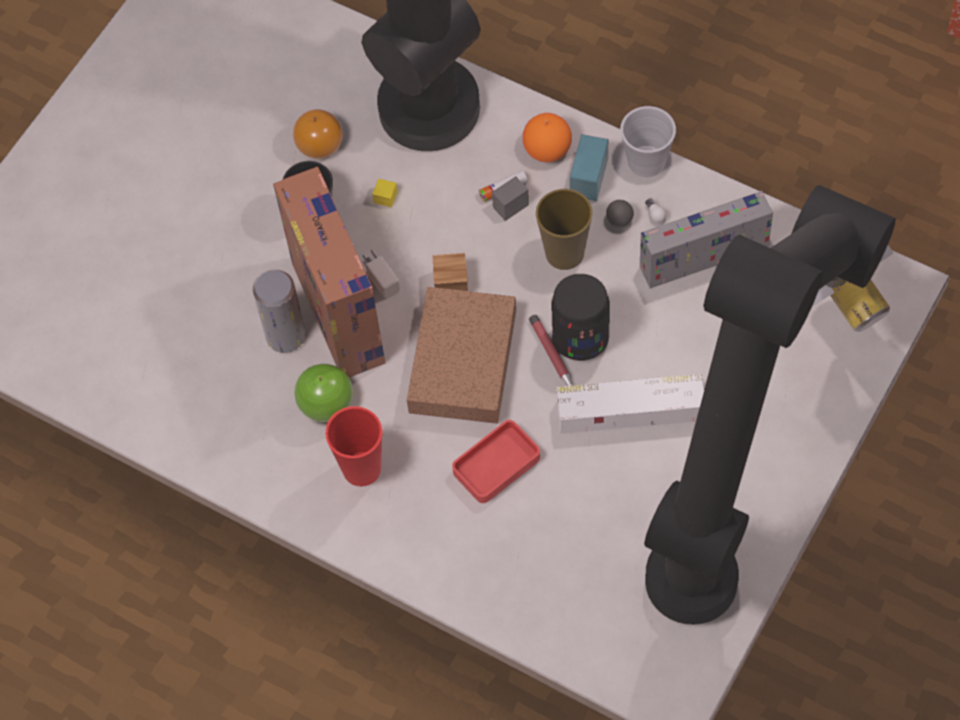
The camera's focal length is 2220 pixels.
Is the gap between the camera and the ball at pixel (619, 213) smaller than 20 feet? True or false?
True.

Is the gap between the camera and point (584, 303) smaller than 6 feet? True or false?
False.

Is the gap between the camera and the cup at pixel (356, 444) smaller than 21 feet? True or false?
True.

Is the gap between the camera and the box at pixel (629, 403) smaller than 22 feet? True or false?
True.

